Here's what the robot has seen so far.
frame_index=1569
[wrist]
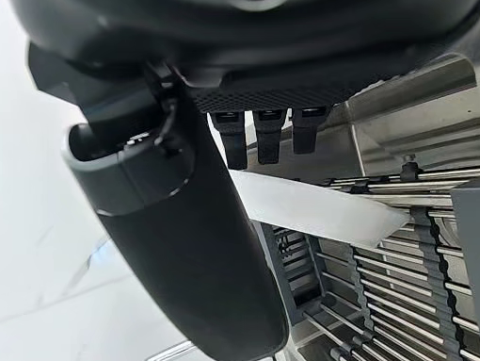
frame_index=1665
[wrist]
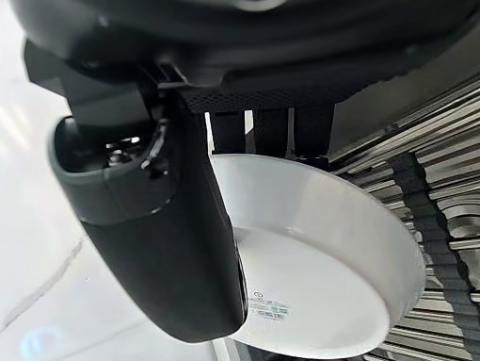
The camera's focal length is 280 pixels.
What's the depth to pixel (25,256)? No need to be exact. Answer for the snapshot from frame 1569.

~435 millimeters

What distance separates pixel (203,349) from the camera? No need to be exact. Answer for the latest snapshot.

~429 millimeters

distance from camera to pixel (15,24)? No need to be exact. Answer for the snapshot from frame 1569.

~454 millimeters

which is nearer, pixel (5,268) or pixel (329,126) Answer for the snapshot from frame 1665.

pixel (329,126)

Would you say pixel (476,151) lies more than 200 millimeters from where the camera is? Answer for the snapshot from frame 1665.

no

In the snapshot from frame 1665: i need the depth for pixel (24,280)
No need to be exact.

~369 millimeters

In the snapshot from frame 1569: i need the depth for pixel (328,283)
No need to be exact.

~396 millimeters

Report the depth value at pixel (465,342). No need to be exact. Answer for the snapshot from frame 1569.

~216 millimeters

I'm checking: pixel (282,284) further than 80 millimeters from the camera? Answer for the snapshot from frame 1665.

yes

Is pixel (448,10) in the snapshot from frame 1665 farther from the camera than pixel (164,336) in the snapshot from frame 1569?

no

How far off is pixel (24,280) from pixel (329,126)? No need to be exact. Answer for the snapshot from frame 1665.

~437 millimeters

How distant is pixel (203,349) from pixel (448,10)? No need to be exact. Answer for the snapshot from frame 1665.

~486 millimeters

